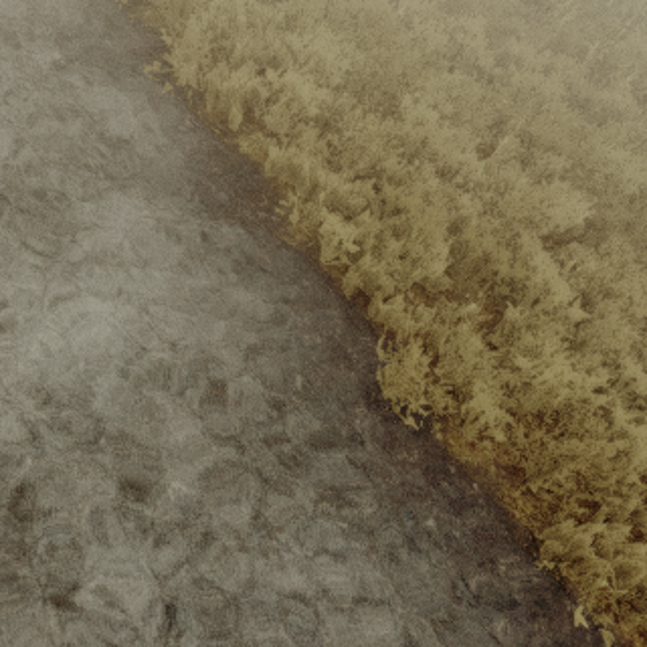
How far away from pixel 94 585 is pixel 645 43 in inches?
450

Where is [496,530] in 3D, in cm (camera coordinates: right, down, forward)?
(107, 131, 467)

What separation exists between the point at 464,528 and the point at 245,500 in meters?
1.48

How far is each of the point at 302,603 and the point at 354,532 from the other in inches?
22.2

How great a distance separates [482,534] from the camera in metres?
4.61

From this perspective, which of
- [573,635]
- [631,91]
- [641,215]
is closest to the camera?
[573,635]

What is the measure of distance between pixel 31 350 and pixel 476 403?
2.98 meters

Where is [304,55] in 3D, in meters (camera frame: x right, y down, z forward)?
(-0.21, -2.67, 6.23)

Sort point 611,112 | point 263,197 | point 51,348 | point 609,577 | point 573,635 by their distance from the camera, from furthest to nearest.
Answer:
1. point 611,112
2. point 263,197
3. point 609,577
4. point 573,635
5. point 51,348

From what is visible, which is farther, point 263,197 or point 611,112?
point 611,112

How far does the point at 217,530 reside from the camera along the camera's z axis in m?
3.84

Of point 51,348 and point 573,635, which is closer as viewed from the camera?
point 51,348

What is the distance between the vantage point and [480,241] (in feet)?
18.2

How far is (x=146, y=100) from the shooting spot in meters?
5.67

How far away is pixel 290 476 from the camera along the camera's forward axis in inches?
166

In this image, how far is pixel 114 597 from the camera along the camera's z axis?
340 cm

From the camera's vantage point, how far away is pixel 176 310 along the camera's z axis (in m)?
4.53

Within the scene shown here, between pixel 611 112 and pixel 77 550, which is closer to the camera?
pixel 77 550

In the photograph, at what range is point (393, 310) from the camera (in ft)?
17.0

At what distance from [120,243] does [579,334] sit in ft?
12.5

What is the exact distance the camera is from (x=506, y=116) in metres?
8.21

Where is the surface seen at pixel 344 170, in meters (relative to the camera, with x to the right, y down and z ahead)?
(0.17, -1.49, 6.22)

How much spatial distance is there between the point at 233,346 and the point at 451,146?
3.13 m
